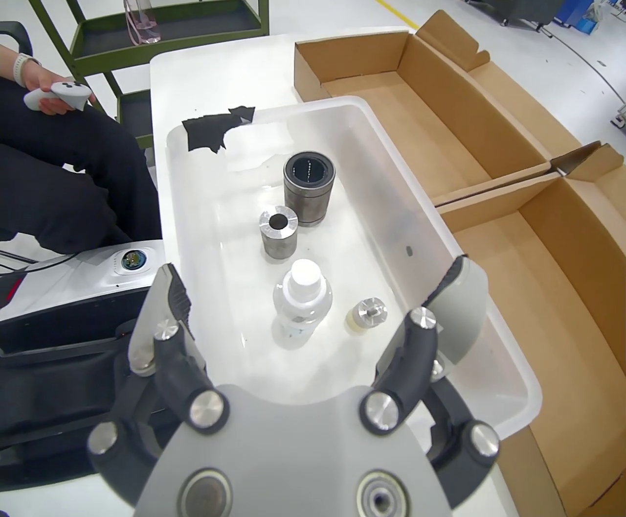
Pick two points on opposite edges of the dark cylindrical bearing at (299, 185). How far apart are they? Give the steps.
Physical size ≈ 4.7 cm
Edges: (283, 182), (330, 193)
Size in pixels = √((330 − 283)² + (193 − 182)²) = 48 px
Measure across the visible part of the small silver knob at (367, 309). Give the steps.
Physical size ≈ 2.4 cm
Edges: (364, 299), (374, 327)
Size in pixels = √((374 − 364)² + (327 − 299)²) = 30 px
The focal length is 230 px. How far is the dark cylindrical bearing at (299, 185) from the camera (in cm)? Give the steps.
Depth = focal length × physical size / size in pixels = 230 × 4.7 / 48 = 22.5 cm
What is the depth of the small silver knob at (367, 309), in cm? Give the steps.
Depth = focal length × physical size / size in pixels = 230 × 2.4 / 30 = 18.4 cm
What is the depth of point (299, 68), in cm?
35.2
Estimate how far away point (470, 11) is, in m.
2.14
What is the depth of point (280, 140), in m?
0.25
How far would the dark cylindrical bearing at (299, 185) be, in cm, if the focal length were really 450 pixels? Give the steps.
Depth = focal length × physical size / size in pixels = 450 × 4.7 / 48 = 44.1 cm
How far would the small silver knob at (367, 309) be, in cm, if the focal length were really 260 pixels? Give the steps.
Depth = focal length × physical size / size in pixels = 260 × 2.4 / 30 = 20.8 cm
